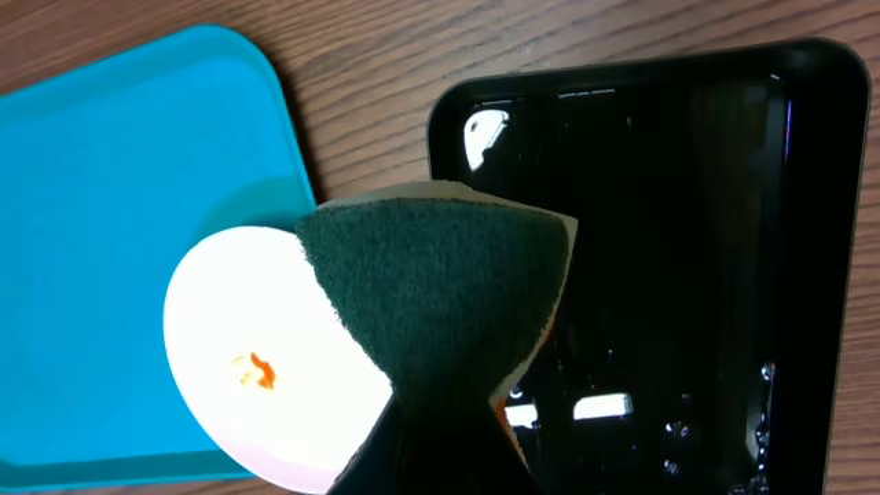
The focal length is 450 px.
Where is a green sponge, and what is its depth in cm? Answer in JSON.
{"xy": [442, 268], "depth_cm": 7.1}
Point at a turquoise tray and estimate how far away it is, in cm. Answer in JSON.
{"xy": [151, 158], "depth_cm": 30.4}
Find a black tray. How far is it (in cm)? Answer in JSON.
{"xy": [692, 150], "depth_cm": 23.3}
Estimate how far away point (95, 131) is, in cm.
30.8
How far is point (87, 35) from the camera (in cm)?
29.4
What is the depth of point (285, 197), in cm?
29.0
